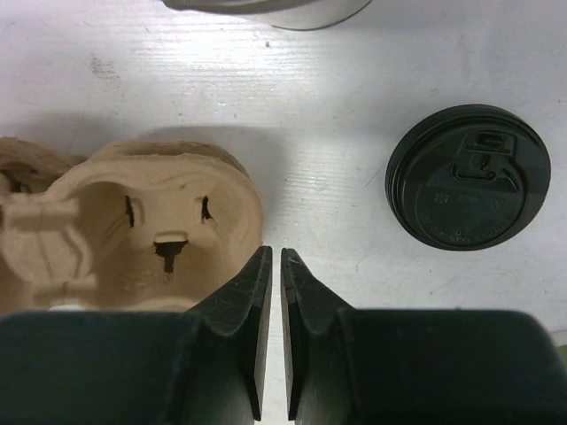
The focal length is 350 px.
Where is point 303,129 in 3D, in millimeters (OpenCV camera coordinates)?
(14, -51, 218)

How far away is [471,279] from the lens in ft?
0.808

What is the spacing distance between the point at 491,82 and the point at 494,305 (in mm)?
159

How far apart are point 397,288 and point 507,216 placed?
0.296ft

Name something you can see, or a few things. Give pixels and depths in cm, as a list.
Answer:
- black round lid (469,176): 19.7 cm

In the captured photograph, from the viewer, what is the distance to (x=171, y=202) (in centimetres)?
19.6

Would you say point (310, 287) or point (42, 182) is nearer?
point (310, 287)

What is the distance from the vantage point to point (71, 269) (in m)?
0.164

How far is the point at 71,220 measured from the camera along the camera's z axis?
157 millimetres

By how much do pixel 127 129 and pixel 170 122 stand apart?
0.106ft

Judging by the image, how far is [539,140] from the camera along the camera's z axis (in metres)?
0.186

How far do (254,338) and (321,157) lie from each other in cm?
16.1

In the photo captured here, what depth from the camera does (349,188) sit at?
230 millimetres

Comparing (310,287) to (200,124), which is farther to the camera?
(200,124)

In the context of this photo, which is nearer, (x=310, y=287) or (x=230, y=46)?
(x=310, y=287)

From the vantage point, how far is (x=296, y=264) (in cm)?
11.8

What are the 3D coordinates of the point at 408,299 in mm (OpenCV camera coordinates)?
(96, 67, 261)

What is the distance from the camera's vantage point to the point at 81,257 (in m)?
0.162
